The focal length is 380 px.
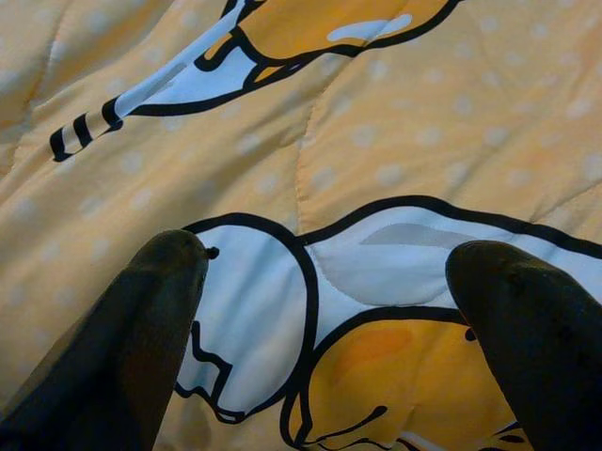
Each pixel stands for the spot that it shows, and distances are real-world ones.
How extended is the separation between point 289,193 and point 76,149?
0.359 feet

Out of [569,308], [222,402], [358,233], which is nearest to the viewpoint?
[569,308]

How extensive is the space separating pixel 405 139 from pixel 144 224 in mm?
129

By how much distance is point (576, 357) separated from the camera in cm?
6.3

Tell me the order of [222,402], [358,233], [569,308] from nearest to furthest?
1. [569,308]
2. [358,233]
3. [222,402]

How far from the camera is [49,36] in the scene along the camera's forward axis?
0.675 feet

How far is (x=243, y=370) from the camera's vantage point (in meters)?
0.183

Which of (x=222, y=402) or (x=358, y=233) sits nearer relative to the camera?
(x=358, y=233)

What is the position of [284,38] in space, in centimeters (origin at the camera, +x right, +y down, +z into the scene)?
(-0.8, -9.9, 20.5)

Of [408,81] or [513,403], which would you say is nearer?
[513,403]

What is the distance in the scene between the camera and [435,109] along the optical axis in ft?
0.598

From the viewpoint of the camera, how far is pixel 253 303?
176 millimetres

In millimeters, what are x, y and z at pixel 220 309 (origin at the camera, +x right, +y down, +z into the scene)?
(-37, 40, 179)

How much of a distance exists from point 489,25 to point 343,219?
132mm

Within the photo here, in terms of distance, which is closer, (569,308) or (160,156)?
(569,308)

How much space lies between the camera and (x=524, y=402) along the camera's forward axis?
77 millimetres

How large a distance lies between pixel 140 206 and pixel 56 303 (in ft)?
0.206

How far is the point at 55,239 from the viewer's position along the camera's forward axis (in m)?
0.184

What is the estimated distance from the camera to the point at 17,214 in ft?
0.614

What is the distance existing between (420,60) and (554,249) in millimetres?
110

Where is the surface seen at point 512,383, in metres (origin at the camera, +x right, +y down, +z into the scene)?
(0.044, 0.033, 0.080)

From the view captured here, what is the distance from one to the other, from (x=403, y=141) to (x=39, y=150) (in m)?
0.181

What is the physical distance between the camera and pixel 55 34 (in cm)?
20.7
